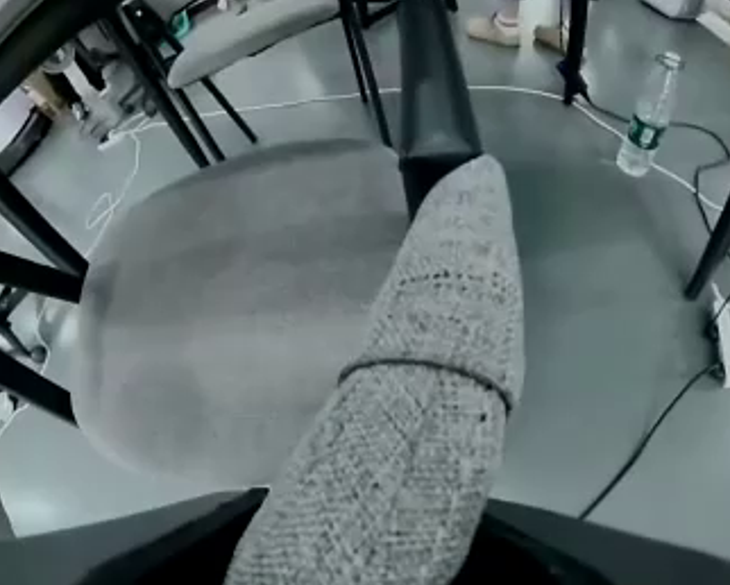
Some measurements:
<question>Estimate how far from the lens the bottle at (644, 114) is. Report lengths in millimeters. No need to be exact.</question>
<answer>633 millimetres</answer>
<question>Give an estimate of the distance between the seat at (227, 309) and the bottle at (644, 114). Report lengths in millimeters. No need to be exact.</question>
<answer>955 millimetres</answer>
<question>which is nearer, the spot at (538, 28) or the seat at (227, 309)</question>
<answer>the seat at (227, 309)</answer>
